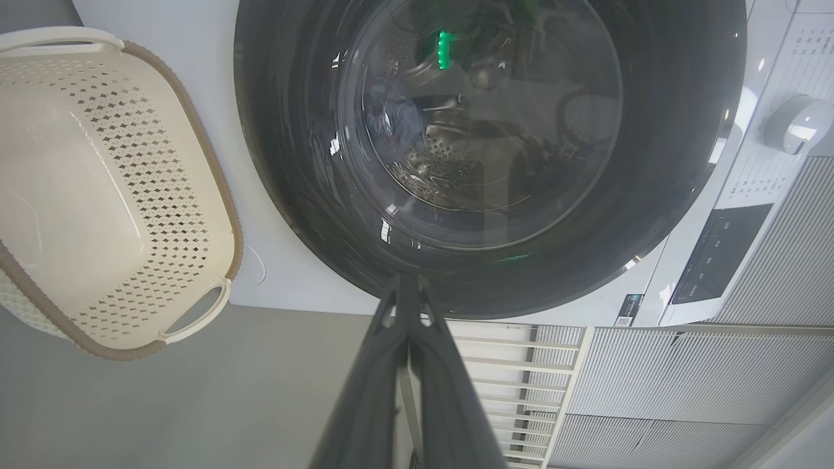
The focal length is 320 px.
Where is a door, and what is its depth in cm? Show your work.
Location: (659, 196)
Edge pixels: (253, 159), (708, 159)
Size in pixels = 708 − 253 = 455 px
True size ≈ 45.2 cm
Distance = focal length × true size ÷ size in pixels = 320 × 45.2 ÷ 455 = 31.8 cm
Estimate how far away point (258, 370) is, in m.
0.645
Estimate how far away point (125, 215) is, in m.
0.423
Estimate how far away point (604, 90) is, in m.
0.299
